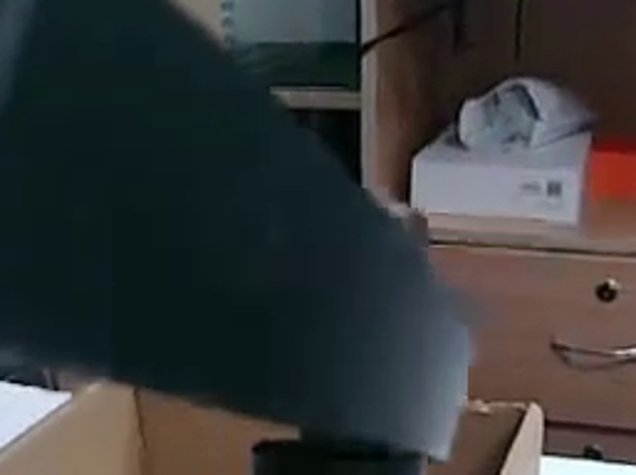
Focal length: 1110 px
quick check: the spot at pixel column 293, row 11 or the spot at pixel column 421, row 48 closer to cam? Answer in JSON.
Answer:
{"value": "spot at pixel column 421, row 48"}
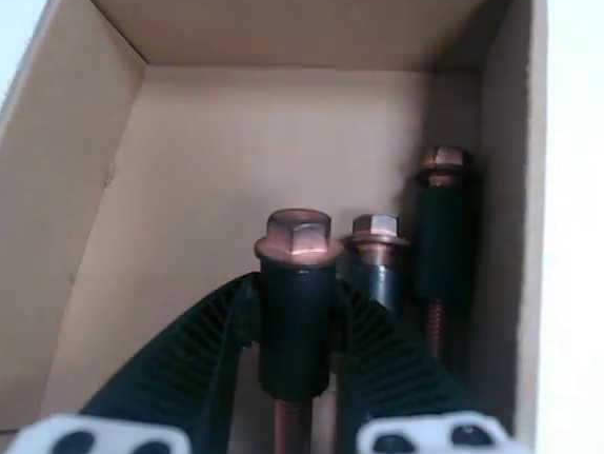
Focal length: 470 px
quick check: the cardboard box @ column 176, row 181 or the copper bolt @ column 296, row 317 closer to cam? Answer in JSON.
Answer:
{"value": "copper bolt"}
